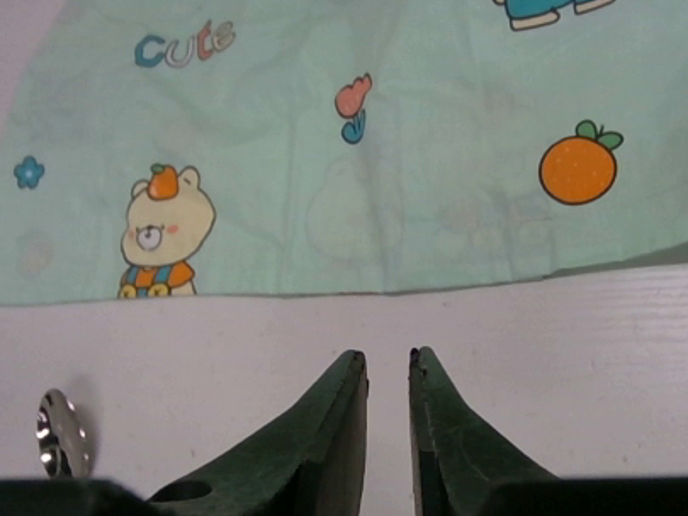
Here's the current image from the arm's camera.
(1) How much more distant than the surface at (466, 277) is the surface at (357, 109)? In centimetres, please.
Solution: 6.1 centimetres
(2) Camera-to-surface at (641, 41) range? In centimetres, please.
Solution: 30.7 centimetres
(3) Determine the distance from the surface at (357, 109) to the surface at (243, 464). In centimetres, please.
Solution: 31.3 centimetres
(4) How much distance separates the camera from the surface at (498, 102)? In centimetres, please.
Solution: 33.6 centimetres
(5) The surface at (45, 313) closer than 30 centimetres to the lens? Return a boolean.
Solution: false
